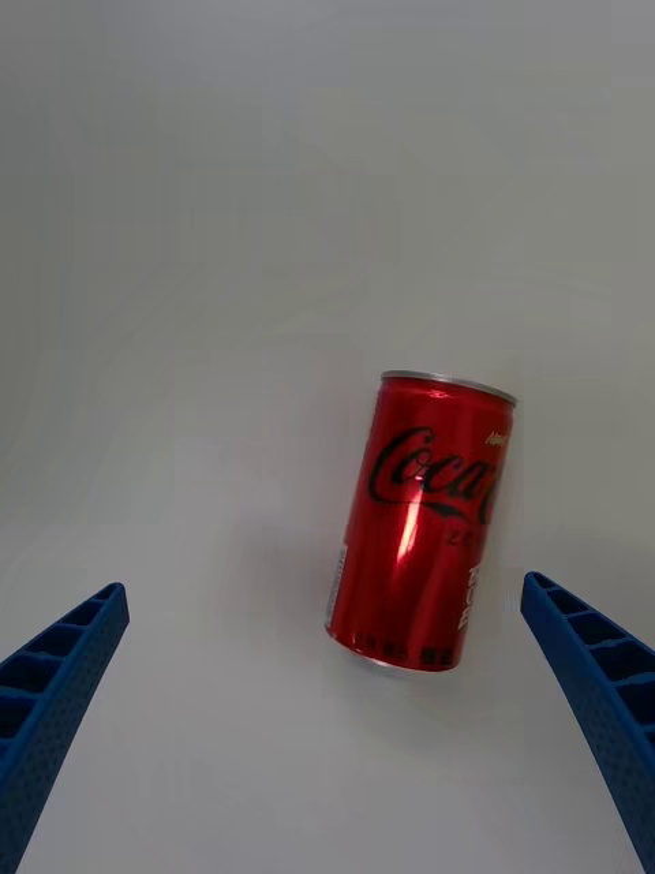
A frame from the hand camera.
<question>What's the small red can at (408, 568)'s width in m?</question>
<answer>Around 0.049 metres</answer>
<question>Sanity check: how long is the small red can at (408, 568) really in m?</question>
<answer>Around 0.098 metres</answer>
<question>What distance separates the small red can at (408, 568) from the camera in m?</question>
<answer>Around 0.181 metres</answer>
